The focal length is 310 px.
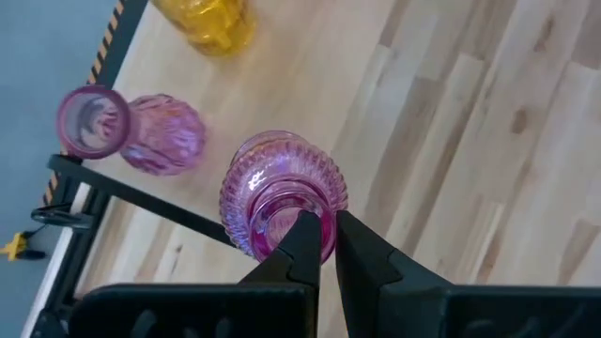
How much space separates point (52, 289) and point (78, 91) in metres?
0.377

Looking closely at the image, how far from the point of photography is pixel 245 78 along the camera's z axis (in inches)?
10.19

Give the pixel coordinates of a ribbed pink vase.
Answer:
(282, 192)

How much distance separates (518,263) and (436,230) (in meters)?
0.120

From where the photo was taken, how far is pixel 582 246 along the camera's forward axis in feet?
1.316

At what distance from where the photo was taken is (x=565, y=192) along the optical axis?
401 millimetres

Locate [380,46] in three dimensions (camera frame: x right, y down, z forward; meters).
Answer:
(0.104, -0.167, 0.404)

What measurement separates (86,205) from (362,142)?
366 millimetres

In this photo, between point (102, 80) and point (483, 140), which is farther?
point (102, 80)

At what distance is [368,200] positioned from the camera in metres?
0.404

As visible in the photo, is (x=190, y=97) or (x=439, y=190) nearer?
(x=190, y=97)

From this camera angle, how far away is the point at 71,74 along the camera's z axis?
1257 mm

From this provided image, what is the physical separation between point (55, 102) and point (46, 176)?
12.35 inches

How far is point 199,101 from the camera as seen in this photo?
260mm

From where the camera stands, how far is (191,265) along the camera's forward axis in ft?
1.327

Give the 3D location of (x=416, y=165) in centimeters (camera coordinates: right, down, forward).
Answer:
(15.1, -0.8, 40.4)

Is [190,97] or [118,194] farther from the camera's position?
[190,97]

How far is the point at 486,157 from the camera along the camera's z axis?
0.403 meters
